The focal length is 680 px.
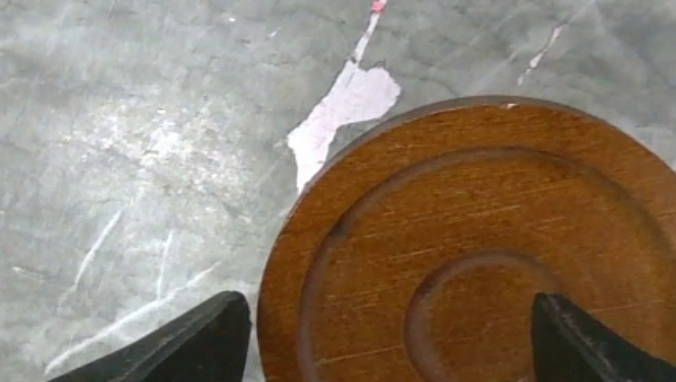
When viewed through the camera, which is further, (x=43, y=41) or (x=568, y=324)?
(x=43, y=41)

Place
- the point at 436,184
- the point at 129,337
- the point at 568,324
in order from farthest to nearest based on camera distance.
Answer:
the point at 129,337 → the point at 436,184 → the point at 568,324

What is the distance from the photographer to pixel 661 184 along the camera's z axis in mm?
137

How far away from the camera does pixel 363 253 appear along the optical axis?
14.9 centimetres

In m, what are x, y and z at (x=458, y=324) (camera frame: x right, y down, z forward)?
(0.028, 0.030, 0.152)

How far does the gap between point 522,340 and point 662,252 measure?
1.45 inches

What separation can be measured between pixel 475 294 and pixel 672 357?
1.89 inches

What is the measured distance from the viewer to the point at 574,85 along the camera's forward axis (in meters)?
0.15

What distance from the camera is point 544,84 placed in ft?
0.49

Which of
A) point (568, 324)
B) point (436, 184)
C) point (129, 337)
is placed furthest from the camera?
point (129, 337)

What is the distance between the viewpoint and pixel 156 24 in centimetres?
15.4

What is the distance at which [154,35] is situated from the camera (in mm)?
154

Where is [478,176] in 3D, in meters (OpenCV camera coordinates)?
(0.030, -0.003, 0.142)

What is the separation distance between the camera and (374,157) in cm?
14.3

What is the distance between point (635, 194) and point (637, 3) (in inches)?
1.62

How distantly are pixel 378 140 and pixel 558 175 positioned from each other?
0.04 m

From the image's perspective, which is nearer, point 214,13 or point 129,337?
point 214,13

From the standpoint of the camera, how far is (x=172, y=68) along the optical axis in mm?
156

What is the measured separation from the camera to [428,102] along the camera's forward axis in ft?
0.50

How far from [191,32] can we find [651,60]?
101mm

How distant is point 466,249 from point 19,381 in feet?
0.39

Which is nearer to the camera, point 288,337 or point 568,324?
point 568,324

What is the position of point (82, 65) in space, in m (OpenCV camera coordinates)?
(-0.055, -0.027, 0.158)
